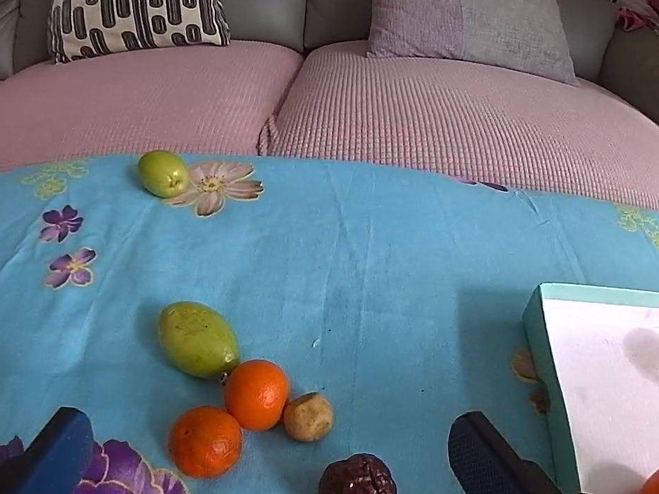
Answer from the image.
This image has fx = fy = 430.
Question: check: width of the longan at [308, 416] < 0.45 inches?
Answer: No

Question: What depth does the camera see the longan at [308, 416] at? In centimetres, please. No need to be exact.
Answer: Roughly 20 centimetres

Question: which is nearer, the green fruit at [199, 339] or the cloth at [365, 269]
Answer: The green fruit

